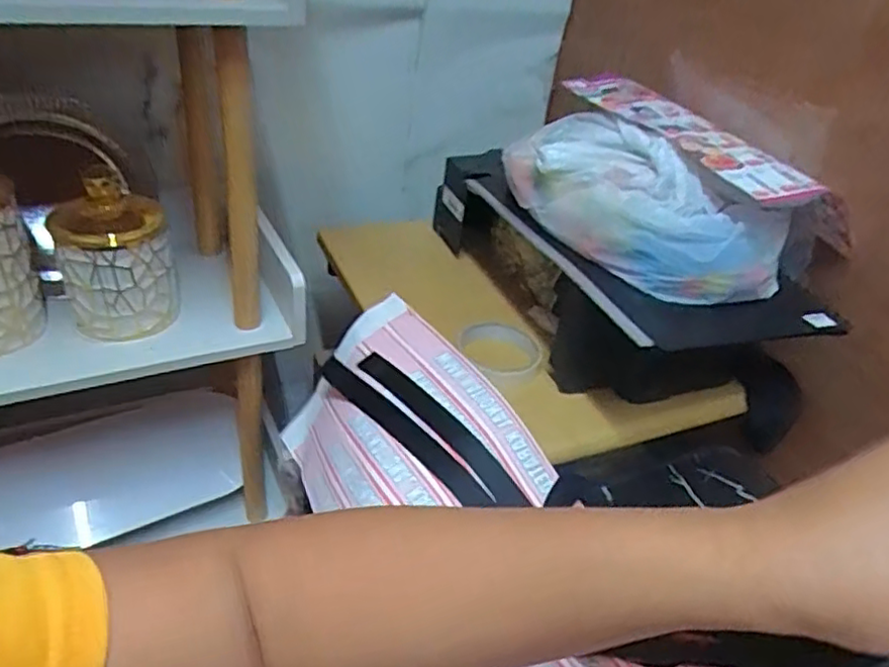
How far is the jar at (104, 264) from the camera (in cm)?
64.5
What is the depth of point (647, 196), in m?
0.597
